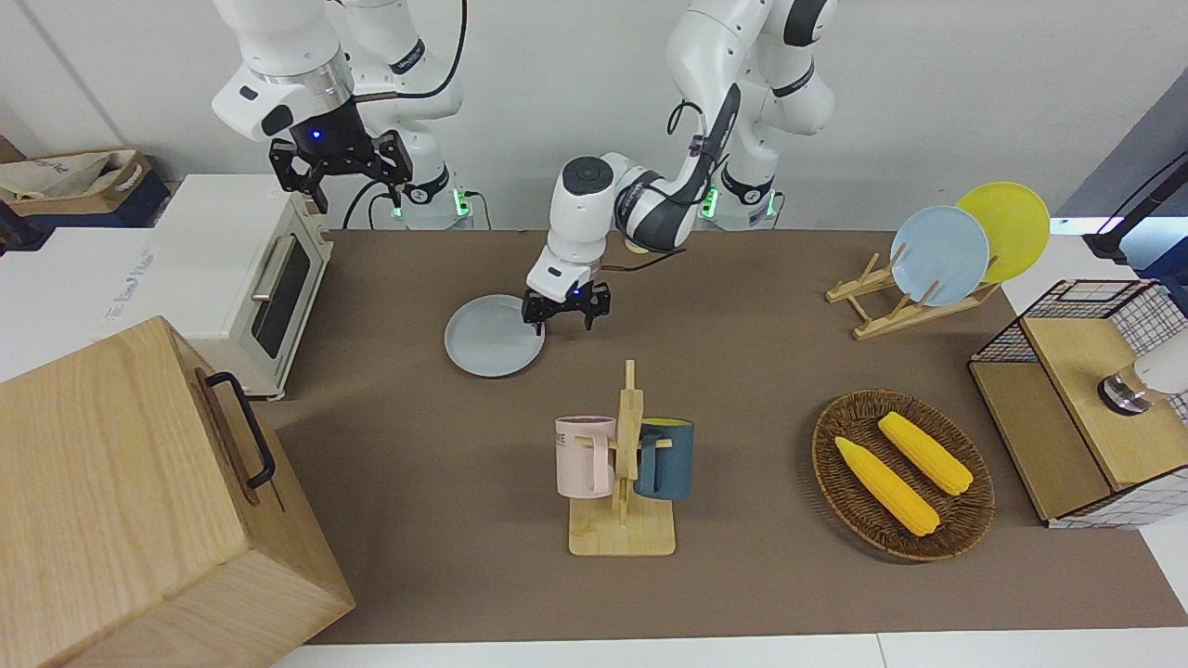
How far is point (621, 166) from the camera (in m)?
0.816
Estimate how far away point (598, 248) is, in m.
0.839
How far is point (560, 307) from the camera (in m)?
0.952
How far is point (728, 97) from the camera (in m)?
0.788
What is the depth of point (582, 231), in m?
0.787
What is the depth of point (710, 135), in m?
0.793
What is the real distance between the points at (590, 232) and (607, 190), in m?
0.064
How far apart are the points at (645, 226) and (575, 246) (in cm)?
10.3
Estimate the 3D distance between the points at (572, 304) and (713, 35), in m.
0.453
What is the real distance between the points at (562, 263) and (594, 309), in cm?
18.1
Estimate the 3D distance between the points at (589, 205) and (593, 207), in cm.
0.6
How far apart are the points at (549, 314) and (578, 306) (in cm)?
5.1
